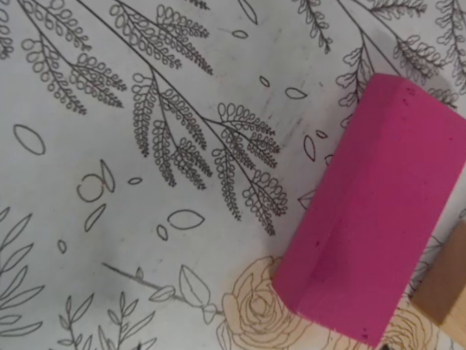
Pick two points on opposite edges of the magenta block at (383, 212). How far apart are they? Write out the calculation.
Real size ≈ 3.1 cm
Opposite edges: (320, 182), (431, 236)
Size in the image = √((431 − 320)² + (236 − 182)²) = 123 px
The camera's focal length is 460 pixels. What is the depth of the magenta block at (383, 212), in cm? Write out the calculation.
Distance = focal length × real size / size in the image = 460 × 3.1 / 123 = 11.6 cm
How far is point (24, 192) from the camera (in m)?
0.102
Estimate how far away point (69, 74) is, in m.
0.102
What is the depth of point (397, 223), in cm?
11.7
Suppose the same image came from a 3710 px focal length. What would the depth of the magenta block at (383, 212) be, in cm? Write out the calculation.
Distance = focal length × real size / size in the image = 3710 × 3.1 / 123 = 93.5 cm
